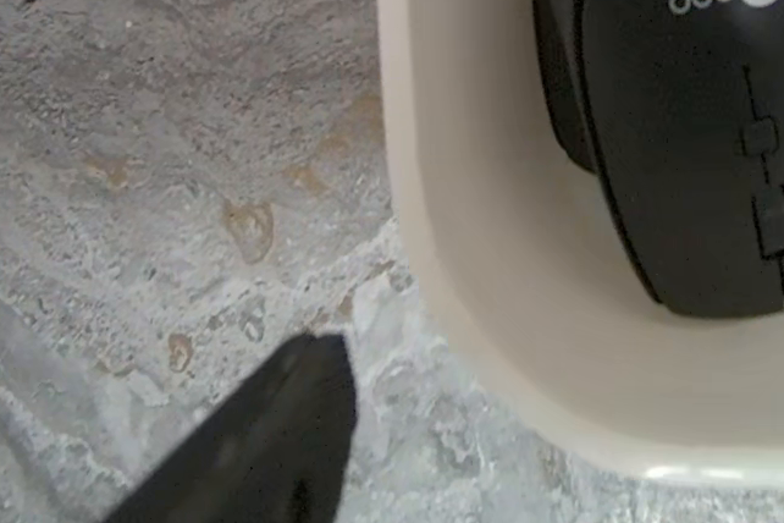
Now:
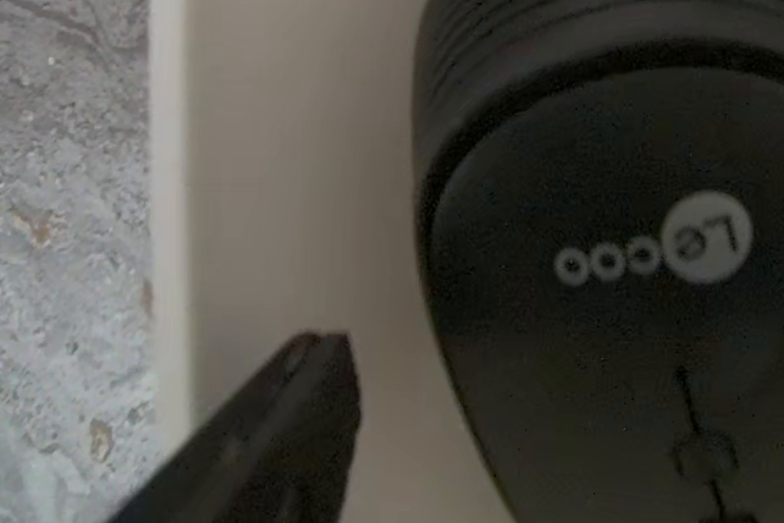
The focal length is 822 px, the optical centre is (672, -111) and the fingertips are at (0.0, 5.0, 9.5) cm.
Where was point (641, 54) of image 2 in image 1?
out of view
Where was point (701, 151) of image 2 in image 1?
out of view
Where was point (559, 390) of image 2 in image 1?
[664, 89]
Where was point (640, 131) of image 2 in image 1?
out of view
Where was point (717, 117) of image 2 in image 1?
out of view
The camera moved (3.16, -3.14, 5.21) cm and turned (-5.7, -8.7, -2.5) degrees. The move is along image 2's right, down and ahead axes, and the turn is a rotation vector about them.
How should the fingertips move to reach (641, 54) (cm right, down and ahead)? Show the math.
Same point in image 1: out of view, so can't triangulate
Depth by eye ~ 8.4 cm
Right of the camera = (x - centre x) * depth / focal length = (641 - 672) * 8.4 / 822 = -0.3 cm
Down from the camera = (y - centre y) * depth / focal length = (54 - (-111)) * 8.4 / 822 = 1.7 cm
From the fingertips = (right, down, depth) - fingertips = (-0.3, 1.7, 8.4) - (0.0, 5.0, 9.5) = (-0.3, -3.3, -1.1) cm
Between the fingers? no
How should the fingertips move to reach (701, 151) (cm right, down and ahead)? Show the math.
Same point in image 1: out of view, so can't triangulate
Depth by eye ~ 8.3 cm
Right of the camera ~ 0.3 cm
Down from the camera ~ 2.5 cm
From the fingertips = (right, down, depth) - fingertips = (0.3, 2.5, 8.3) - (0.0, 5.0, 9.5) = (0.3, -2.5, -1.2) cm
Between the fingers? no
